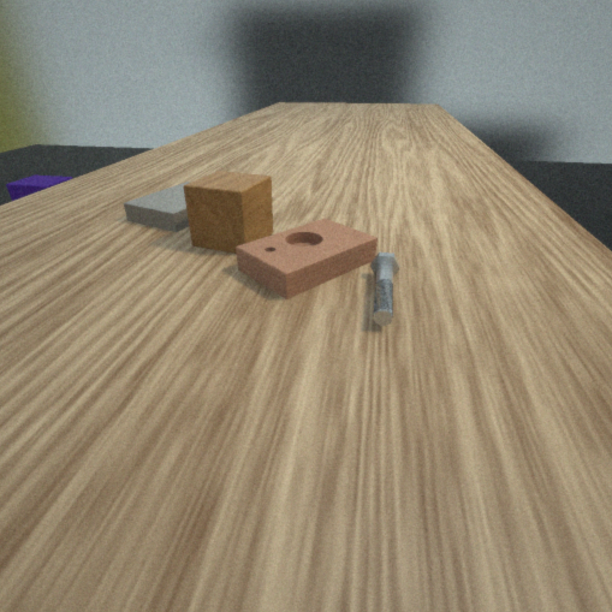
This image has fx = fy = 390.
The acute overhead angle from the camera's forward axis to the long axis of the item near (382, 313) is 11 deg.
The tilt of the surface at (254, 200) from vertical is 0 deg.
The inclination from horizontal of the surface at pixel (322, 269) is 90 deg.
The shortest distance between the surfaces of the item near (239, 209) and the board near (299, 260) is 1.5 cm.
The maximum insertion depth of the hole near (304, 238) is 0.8 cm.
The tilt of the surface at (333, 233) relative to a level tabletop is 0 deg.
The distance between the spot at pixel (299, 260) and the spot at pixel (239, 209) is 6.1 cm.
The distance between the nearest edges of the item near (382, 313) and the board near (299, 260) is 1.0 cm.
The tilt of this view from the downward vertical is 58 deg.
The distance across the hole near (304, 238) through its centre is 2.5 cm.
